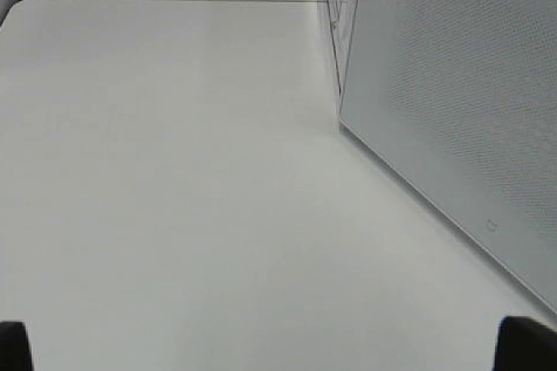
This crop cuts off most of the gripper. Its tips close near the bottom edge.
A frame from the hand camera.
[request] What lateral offset separates the white microwave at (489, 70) from the gripper's fingertips?
[a] left: 0.144 metres
[b] right: 0.144 metres
[reply] [b] right: 0.144 metres
[request] Up or down from the gripper's aim in the wrist cam: how far to the white microwave?
[a] down: 0.025 metres
[b] up: 0.025 metres
[reply] [b] up: 0.025 metres
[request] Does the TCP fall short of the white microwave after 0.2 metres along its heading?
[a] No
[b] Yes
[reply] [b] Yes
